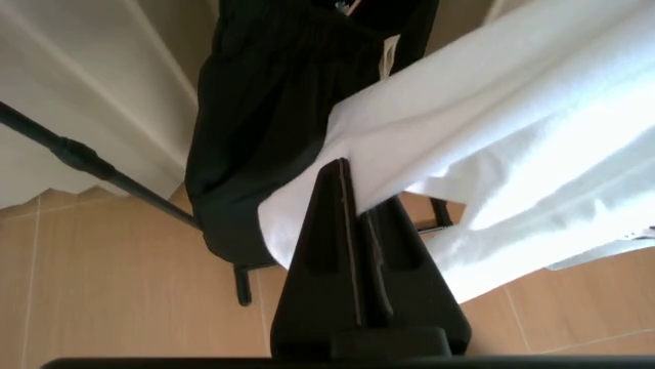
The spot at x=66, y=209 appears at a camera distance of 132.0 cm.
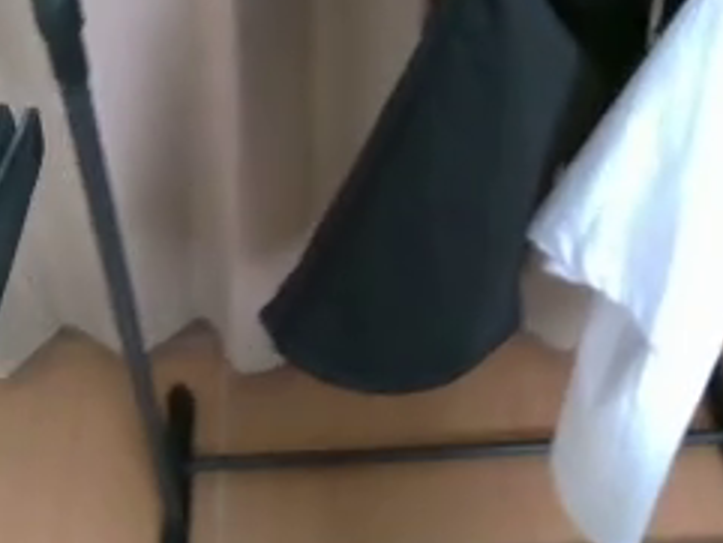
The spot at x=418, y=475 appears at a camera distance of 134.7 cm.
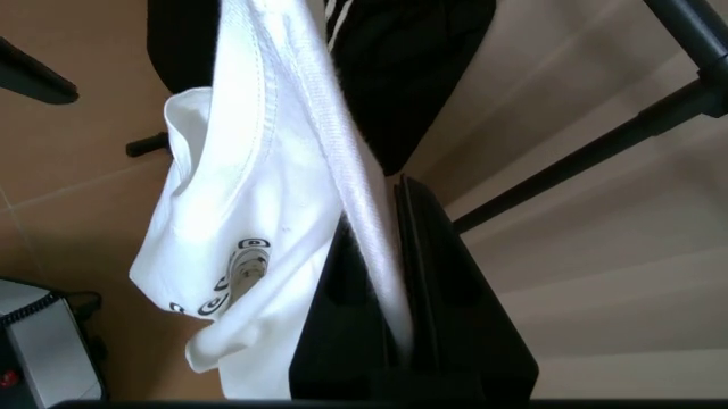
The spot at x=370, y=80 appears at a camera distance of 66.9 cm.
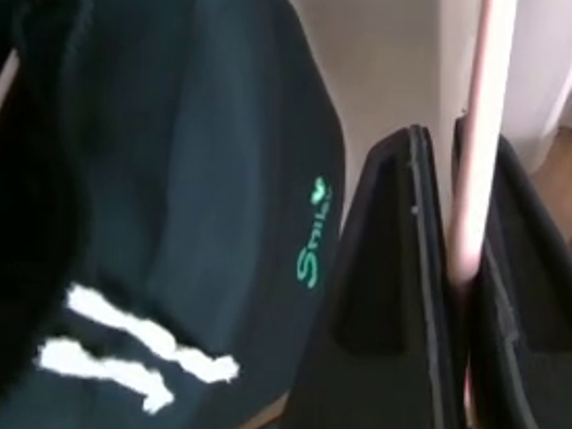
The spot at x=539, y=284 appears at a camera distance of 9.3 cm.
